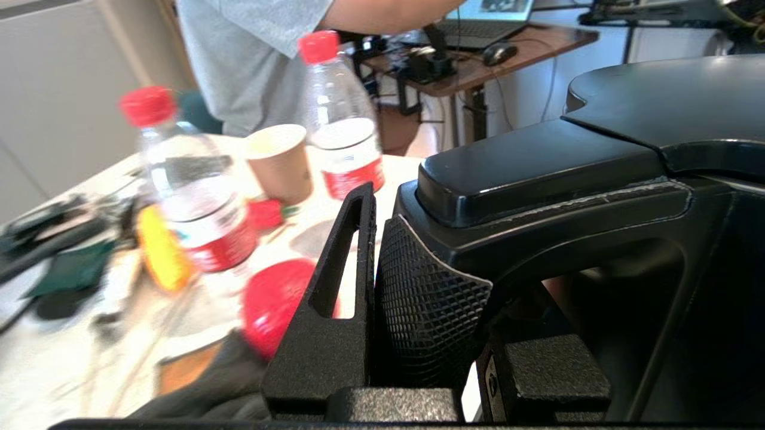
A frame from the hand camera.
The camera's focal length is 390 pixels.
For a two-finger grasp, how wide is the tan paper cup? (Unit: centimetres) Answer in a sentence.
I'd say 6.3cm.
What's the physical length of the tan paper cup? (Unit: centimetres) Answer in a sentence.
That's around 10.3cm.
